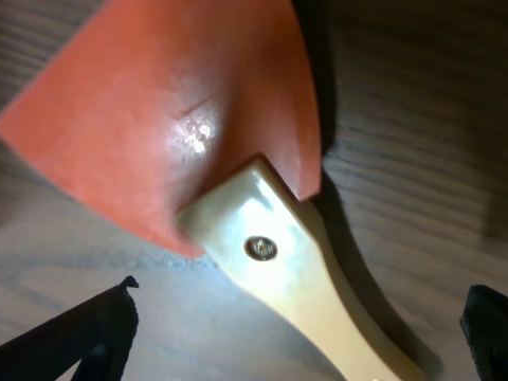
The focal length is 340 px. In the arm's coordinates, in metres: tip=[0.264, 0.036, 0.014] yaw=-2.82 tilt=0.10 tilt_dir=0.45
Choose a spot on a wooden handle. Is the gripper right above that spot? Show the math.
Wooden handle: pixel (258, 232)
Going straight down, the gripper lands at: (301, 275)
Gap right in the picture ≈ -0.013 m
Gap up in the picture ≈ 0.016 m
Picture right, in the arm's axes = (cos(yaw), sin(yaw)) = (cos(-2.82), sin(-2.82)) = (-0.949, -0.316)
Picture up, in the arm's axes = (-sin(yaw), cos(yaw)) = (0.316, -0.949)
Move = gap right × picture right + gap up × picture up = -0.013 × (-0.949, -0.316) + 0.016 × (0.316, -0.949) = (0.017, -0.011) m
New position = tip + move = (0.264, 0.036) + (0.017, -0.011) = (0.281, 0.025) m
Length of the move = √(0.017² + (-0.011)²) = 0.02025 m
Lined up (within 0.02 m)? 0.02025 ≥ 0.02, so no
